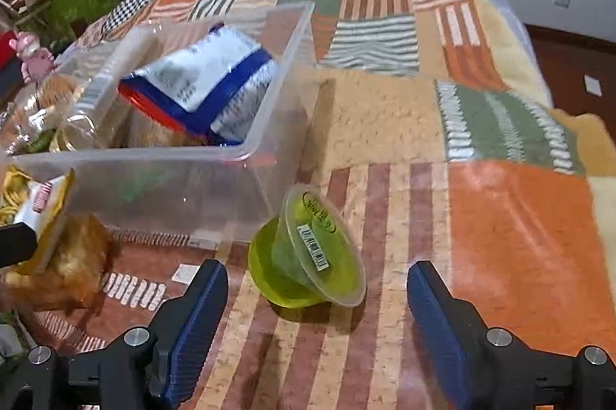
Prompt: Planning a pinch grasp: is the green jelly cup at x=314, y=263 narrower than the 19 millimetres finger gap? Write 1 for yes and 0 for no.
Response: 0

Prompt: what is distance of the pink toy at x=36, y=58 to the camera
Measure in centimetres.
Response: It's roughly 82.5 centimetres from the lens.

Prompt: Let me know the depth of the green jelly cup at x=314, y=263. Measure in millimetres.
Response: Maybe 132 millimetres.

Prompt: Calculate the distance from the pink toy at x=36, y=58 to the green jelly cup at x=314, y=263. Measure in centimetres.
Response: It comes to 122.7 centimetres.

